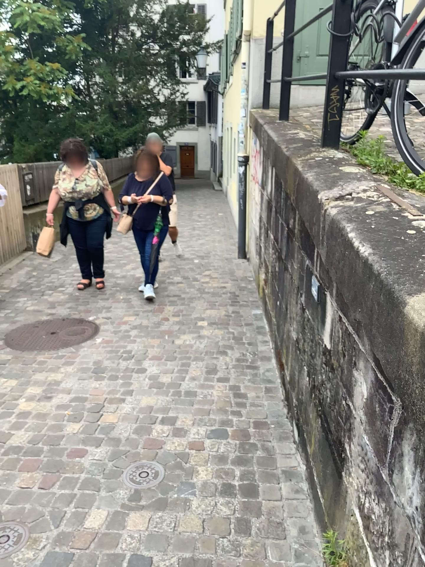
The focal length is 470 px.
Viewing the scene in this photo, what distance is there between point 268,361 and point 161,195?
2.11 metres

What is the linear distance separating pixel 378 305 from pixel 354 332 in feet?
1.37

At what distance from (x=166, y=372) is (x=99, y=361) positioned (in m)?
0.52

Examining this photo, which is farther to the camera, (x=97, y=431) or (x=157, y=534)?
(x=97, y=431)

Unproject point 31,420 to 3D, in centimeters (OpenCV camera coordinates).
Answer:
(-99, 78, 258)

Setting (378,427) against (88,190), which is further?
(88,190)

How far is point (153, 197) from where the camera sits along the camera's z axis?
4566 mm

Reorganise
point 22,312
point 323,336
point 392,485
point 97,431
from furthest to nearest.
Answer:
point 22,312 > point 97,431 > point 323,336 > point 392,485

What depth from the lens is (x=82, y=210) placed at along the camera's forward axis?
4766 millimetres

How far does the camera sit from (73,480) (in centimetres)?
209

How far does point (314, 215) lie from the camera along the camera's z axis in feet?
4.59

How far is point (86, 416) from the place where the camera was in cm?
261

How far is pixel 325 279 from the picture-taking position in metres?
1.27

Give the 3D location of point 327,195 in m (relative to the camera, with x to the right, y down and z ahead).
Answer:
(0.34, -0.24, 1.37)

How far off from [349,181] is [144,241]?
334 cm

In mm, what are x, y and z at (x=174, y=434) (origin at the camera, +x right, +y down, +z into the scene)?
(-189, 806, 2430)

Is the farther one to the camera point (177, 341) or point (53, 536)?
point (177, 341)

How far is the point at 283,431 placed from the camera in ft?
7.95

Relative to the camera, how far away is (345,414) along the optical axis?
53.4 inches

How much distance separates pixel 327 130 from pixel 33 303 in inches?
140

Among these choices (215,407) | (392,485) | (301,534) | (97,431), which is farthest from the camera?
(215,407)

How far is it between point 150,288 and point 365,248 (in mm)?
3718

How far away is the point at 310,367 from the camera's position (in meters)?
1.82
